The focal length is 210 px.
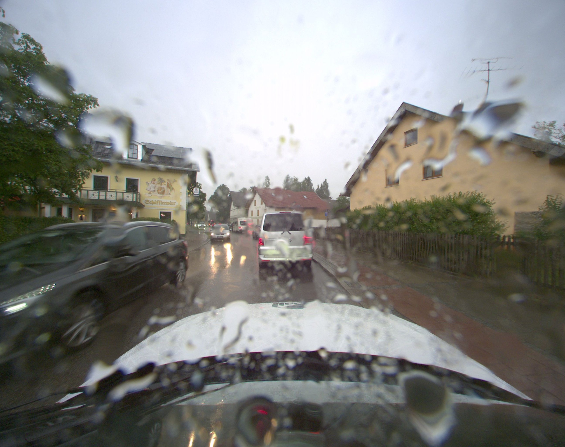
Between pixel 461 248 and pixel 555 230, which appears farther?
pixel 555 230

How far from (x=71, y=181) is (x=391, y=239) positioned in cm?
1222

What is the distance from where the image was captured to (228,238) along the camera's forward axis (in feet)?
64.8

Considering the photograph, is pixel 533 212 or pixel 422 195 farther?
pixel 422 195

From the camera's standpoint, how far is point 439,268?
19.7ft

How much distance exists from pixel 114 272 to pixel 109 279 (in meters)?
0.11

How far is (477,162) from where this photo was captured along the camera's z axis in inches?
386

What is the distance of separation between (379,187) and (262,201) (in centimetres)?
3214

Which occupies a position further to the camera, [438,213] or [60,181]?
[60,181]

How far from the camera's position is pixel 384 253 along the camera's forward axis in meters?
8.76

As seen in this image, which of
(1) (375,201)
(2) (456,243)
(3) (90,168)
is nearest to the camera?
(2) (456,243)

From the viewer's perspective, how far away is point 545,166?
7.91 m

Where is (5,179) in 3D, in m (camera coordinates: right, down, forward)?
(-10.24, -1.55, 7.69)

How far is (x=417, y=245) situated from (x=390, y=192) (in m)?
8.16

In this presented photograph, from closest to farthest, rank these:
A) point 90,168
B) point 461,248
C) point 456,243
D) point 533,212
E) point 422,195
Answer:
1. point 461,248
2. point 456,243
3. point 533,212
4. point 90,168
5. point 422,195

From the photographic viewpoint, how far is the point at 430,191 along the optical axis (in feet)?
38.7

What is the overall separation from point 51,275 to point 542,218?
11.1 meters

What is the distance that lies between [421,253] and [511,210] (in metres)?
5.41

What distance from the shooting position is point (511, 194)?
8.74 meters

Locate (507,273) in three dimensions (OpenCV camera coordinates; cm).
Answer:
(456, 105, 436)

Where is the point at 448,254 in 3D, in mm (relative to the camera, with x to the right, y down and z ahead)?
(4649, 916, 6046)

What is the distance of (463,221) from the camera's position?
554 cm

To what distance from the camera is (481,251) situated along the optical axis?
5098 mm
